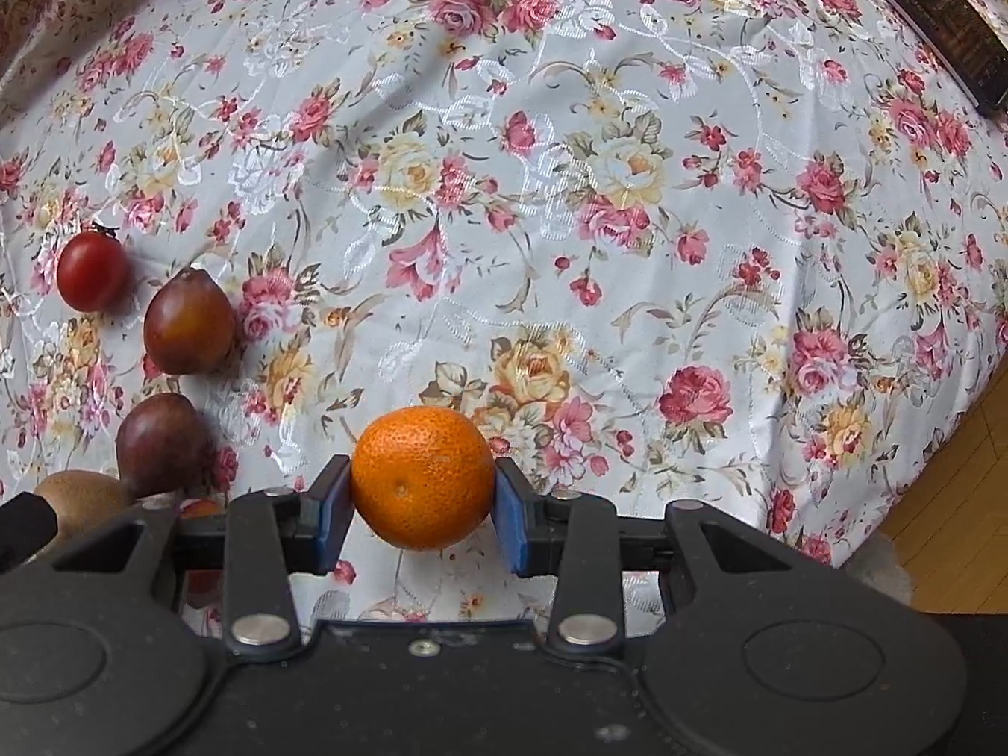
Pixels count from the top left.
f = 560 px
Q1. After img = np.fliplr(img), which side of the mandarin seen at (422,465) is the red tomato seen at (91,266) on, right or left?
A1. Right.

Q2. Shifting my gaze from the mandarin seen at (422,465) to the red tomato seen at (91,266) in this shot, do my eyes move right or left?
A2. Left.

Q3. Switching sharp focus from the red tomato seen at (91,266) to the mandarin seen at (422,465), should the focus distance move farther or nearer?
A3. Nearer.

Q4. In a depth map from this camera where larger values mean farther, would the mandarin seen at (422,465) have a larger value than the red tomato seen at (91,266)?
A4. No.

